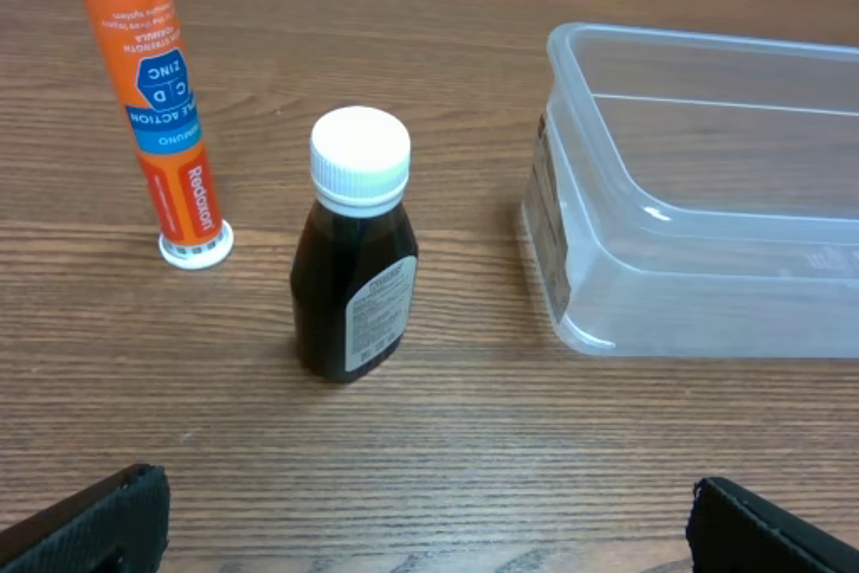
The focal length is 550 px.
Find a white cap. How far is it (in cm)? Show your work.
Pixel: (360, 160)
Endpoints: (360, 106), (360, 217)
Size in the image = 217 - 106 = 111 px
Real size ≈ 3.4 cm
Depth = focal length × real size / size in the image = 550 × 3.4 / 111 = 16.8 cm
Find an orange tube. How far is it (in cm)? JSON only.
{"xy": [157, 116], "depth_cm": 19.9}
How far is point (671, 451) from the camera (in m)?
0.233
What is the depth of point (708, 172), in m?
0.323
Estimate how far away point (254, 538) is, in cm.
19.1
